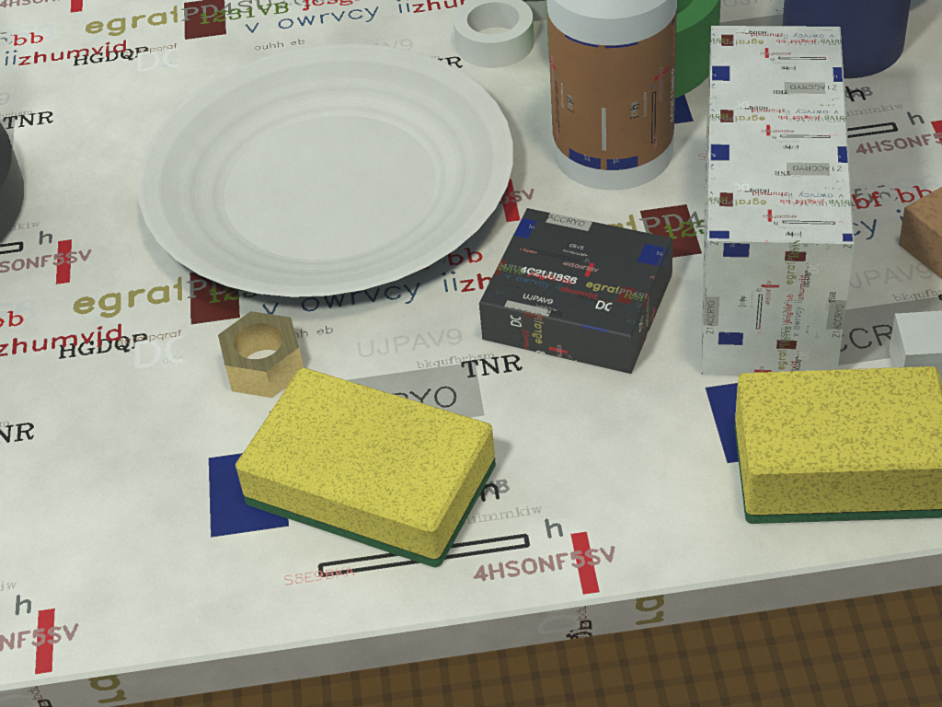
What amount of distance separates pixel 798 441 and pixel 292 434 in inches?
9.34

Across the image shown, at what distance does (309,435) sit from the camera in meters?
0.817

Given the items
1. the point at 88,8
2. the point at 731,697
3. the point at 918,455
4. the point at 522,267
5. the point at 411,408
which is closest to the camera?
the point at 918,455

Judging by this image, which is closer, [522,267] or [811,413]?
[811,413]

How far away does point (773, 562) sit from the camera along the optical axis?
78.7 cm

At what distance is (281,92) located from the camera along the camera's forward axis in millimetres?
1022

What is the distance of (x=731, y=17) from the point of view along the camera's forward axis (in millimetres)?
1061

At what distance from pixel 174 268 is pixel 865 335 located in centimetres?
37.4

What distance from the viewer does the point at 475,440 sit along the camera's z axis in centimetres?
80.8

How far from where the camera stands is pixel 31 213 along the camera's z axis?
98.4 centimetres

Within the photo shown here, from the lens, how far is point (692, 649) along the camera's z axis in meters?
1.708

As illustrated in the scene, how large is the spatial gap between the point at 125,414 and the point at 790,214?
348 millimetres

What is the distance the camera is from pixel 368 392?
833 millimetres

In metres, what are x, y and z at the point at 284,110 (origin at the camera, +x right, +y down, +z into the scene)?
(-0.111, -0.144, 1.018)

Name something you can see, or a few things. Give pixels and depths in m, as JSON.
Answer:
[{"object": "plate", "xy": [325, 169], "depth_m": 0.986}, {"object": "nut", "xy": [253, 341], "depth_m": 0.892}]

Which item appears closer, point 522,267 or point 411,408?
point 411,408

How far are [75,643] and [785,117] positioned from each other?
0.424m

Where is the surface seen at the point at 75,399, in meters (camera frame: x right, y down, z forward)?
(-0.204, 0.024, 0.885)
